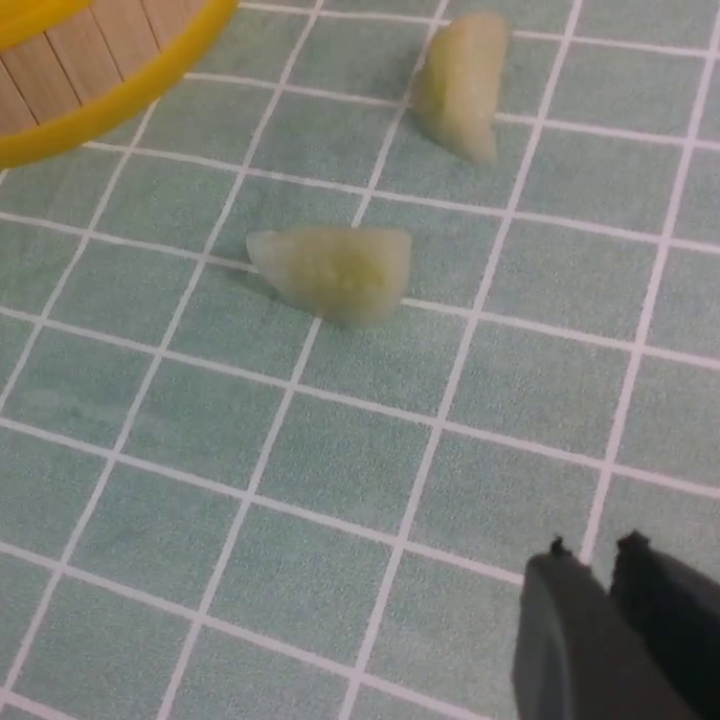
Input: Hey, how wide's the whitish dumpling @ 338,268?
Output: 0.030 meters
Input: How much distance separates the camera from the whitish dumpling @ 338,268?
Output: 0.299 meters
